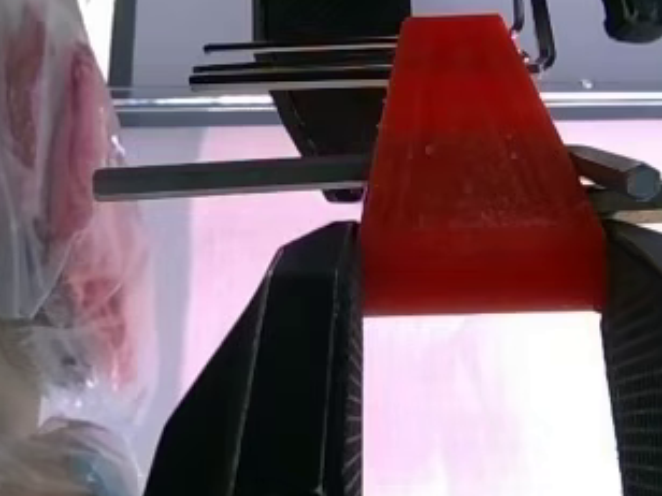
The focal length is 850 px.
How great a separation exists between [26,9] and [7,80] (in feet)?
0.168

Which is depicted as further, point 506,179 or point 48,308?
point 48,308

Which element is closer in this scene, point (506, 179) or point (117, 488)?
point (506, 179)

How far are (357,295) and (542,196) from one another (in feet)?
0.082

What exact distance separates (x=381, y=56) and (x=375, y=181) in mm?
42

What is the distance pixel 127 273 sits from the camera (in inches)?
20.86

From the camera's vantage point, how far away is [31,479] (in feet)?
1.300

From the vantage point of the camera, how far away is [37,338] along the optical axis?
487mm

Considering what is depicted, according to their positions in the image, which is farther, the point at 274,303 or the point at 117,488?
the point at 117,488

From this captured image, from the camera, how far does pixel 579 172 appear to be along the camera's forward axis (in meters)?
0.106

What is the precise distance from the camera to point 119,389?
22.38 inches

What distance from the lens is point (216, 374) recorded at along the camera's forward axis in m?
0.073

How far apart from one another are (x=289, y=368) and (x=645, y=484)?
0.122 ft

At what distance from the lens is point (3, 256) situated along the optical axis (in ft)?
1.376

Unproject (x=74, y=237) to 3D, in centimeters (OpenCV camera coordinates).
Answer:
(-13.8, -0.6, 46.1)

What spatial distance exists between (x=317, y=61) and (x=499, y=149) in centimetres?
4.6

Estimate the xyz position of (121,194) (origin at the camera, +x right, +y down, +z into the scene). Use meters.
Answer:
(-0.030, -0.008, 0.121)

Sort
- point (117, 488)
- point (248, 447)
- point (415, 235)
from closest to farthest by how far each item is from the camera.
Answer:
point (248, 447) < point (415, 235) < point (117, 488)

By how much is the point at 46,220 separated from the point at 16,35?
0.333ft

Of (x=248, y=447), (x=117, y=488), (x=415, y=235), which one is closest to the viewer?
(x=248, y=447)

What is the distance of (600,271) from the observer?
0.096 metres

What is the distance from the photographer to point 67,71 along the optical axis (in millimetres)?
481

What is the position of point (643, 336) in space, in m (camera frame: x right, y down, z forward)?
(0.030, 0.008, 0.083)
